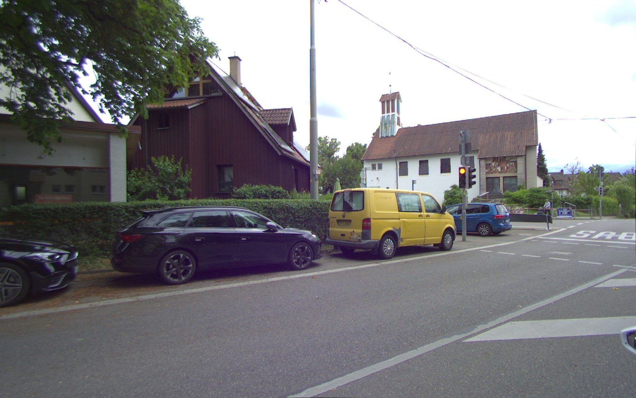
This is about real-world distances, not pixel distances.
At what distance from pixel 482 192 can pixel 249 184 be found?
38132 mm

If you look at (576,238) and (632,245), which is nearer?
(632,245)

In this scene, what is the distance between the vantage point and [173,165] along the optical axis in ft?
45.6

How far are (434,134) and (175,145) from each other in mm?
45924

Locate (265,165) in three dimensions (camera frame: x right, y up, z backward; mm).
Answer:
(-2681, 1724, -16050)

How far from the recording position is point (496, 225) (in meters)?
15.6

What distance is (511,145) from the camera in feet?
143

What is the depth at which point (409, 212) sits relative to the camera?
985cm

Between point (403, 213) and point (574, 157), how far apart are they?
76.1 metres

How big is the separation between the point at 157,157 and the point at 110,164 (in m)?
3.64

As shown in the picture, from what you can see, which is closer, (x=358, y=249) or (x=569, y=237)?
(x=358, y=249)

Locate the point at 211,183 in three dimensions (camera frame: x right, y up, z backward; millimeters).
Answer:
(-5563, 857, -16620)

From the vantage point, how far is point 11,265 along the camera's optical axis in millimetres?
4731

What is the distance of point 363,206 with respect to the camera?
8.86 m

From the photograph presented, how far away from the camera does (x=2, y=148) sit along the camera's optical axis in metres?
10.8

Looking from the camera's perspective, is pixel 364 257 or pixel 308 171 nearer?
pixel 364 257

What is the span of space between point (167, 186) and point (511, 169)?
43.5 m

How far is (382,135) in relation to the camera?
58.9m

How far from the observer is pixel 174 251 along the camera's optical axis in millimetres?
6143

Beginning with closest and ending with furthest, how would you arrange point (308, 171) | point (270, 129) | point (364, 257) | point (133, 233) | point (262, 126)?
point (133, 233), point (364, 257), point (308, 171), point (262, 126), point (270, 129)

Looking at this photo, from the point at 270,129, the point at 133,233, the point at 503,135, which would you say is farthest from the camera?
the point at 503,135

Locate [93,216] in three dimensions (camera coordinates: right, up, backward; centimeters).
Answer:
(-554, -35, -798)

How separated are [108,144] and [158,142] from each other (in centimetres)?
376
